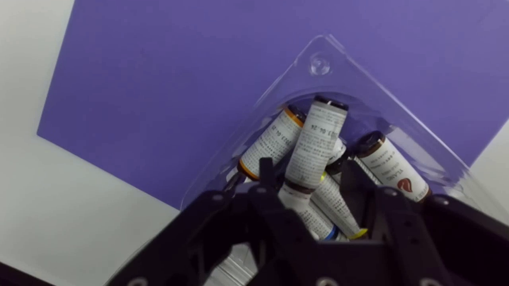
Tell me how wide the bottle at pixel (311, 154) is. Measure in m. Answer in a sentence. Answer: A grasp on the bottle at pixel (311, 154) requires a jaw opening of about 0.024 m.
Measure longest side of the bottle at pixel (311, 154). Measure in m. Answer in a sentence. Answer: Judging from the image, the bottle at pixel (311, 154) is about 0.066 m long.
